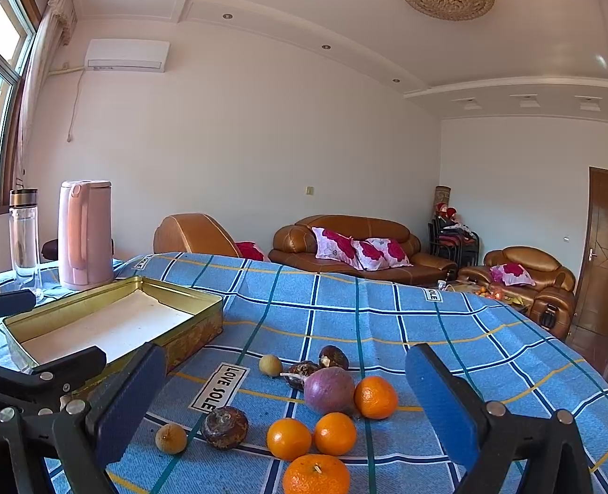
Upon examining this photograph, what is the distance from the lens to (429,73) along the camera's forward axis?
3.000 metres

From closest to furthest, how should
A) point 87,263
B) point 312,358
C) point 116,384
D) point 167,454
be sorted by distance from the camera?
point 116,384 → point 167,454 → point 312,358 → point 87,263

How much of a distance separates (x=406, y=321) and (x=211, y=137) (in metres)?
2.582

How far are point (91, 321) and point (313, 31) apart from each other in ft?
10.539

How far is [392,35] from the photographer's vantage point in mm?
2355

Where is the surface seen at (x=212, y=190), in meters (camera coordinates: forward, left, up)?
(2.621, 0.860, 0.542)

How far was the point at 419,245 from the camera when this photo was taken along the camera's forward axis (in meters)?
3.740

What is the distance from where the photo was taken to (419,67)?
2.923m

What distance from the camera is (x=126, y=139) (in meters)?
2.093

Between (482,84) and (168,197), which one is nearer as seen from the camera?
(168,197)

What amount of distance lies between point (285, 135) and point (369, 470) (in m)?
3.060

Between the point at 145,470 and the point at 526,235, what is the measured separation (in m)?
4.402

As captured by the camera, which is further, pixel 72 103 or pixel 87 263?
pixel 72 103

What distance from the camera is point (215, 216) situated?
2682 millimetres

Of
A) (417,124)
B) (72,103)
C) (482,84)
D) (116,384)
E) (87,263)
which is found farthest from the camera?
(417,124)

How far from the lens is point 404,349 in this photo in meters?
0.401

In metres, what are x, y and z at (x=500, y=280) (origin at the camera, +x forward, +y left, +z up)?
(2.719, -2.244, -0.342)

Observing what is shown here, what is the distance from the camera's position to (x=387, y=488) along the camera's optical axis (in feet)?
0.518

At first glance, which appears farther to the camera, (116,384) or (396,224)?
(396,224)

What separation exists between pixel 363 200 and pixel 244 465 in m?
3.581

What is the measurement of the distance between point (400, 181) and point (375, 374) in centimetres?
394.7

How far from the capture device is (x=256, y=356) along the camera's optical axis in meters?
0.352

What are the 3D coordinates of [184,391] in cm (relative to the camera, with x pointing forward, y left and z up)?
(25.5, 12.3, -15.0)
